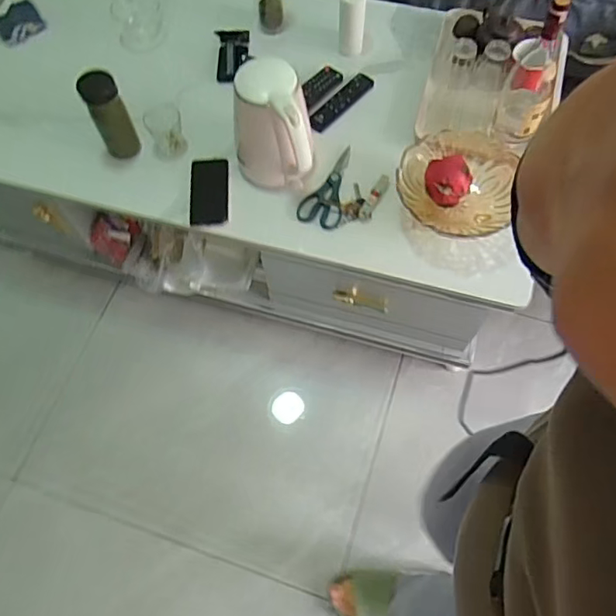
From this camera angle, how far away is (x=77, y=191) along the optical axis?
1.067m

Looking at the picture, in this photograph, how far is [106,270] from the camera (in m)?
1.453

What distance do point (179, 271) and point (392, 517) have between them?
0.771 meters

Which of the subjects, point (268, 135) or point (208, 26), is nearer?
point (268, 135)

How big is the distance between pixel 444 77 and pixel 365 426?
825 mm

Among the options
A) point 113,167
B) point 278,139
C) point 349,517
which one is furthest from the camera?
point 349,517

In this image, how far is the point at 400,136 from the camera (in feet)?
3.923

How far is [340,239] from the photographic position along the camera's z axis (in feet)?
3.338

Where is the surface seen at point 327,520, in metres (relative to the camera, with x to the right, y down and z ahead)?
(0.046, 0.499, 1.263)

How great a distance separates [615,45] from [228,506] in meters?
1.659

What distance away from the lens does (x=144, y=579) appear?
121.1cm

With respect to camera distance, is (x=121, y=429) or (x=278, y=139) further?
(x=121, y=429)

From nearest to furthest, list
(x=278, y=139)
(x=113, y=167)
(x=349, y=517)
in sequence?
(x=278, y=139), (x=113, y=167), (x=349, y=517)

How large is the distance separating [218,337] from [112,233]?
387 mm

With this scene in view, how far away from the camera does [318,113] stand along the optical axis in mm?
1144

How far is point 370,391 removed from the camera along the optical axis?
1.393 m

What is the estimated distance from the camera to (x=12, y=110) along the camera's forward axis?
1.185 metres

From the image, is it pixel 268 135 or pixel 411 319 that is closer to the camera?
pixel 268 135

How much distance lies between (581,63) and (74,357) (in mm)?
1669

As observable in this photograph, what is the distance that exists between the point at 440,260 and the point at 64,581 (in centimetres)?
108.4

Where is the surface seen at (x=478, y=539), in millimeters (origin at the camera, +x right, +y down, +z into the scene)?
(134, 182, 424)

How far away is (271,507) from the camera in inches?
50.62

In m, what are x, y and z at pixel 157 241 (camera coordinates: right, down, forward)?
(-0.376, -0.166, 1.351)
